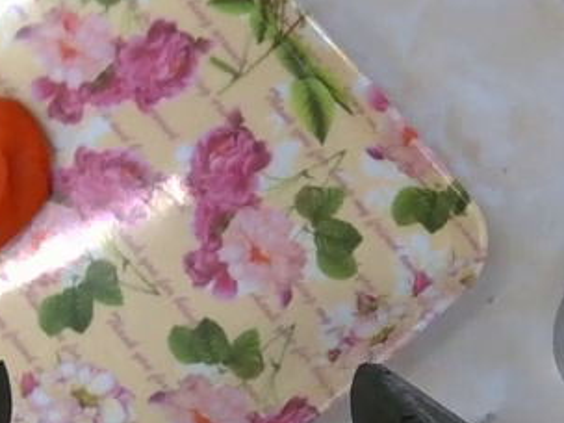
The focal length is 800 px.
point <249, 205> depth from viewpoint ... 30.3 cm
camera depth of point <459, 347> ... 30.4 cm
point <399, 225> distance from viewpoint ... 30.4 cm
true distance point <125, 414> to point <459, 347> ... 12.8 cm
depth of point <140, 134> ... 30.3 cm
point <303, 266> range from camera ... 30.2 cm
